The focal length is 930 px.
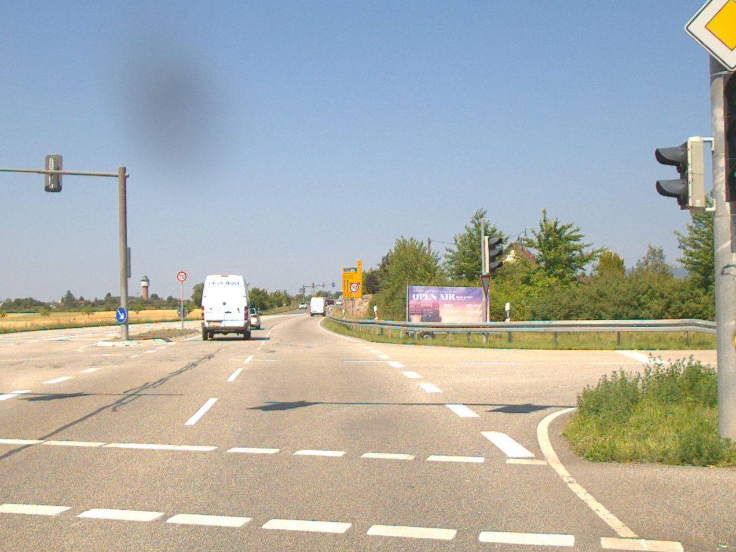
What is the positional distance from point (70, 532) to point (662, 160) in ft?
20.6

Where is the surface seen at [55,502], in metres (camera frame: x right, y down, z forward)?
(-2.35, 1.62, 6.92)

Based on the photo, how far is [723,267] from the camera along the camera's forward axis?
135 feet

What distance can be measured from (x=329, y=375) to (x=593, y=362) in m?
6.46

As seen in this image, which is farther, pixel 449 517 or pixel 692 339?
pixel 692 339

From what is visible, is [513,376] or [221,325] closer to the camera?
[513,376]

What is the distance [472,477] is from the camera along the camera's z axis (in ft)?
25.9

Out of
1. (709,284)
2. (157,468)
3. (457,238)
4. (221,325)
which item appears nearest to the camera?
(157,468)

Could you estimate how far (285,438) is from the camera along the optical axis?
1008 centimetres

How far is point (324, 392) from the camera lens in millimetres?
14998

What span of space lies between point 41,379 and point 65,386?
1941 mm

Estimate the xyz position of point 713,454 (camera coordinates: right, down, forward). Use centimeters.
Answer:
(312, 154, 851)

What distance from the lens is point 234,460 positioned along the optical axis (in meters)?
8.76

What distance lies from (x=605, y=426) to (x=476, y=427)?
1574 mm

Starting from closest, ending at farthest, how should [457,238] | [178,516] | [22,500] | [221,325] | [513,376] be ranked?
[178,516]
[22,500]
[513,376]
[221,325]
[457,238]

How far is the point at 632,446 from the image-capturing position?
8.81 metres

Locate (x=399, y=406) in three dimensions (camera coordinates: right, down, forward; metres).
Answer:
(0.44, 1.73, 13.00)

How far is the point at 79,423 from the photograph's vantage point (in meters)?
11.5

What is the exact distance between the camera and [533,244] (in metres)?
48.3

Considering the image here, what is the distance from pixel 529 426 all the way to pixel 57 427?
5.61m

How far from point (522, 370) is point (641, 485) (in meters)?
12.0

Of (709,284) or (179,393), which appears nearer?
(179,393)

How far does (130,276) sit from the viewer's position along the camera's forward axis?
117ft
